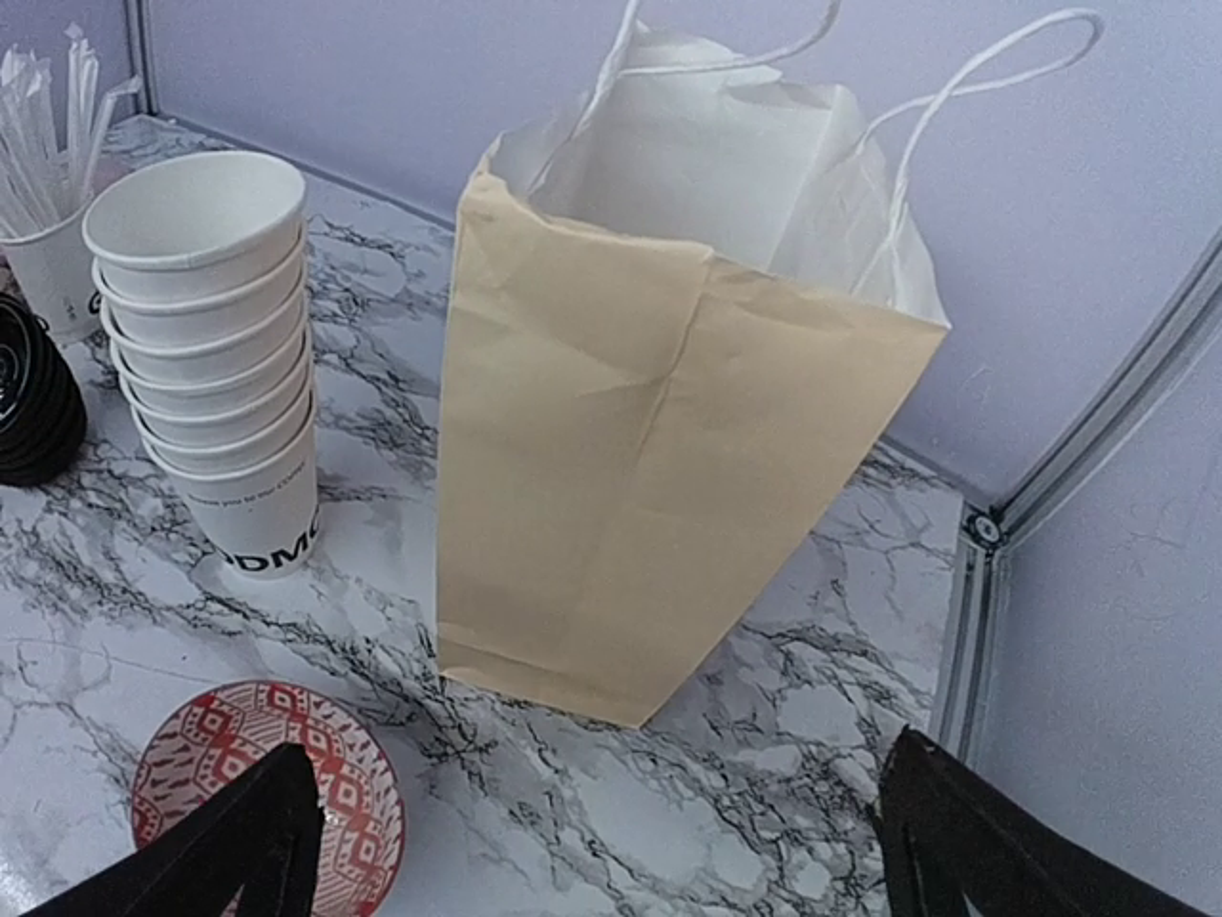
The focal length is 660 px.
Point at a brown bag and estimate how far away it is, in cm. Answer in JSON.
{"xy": [697, 316], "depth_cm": 13.4}
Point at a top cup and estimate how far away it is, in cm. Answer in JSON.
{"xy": [188, 228], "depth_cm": 23.1}
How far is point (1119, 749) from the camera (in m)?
0.257
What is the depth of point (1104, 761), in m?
0.263
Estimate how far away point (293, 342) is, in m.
0.236
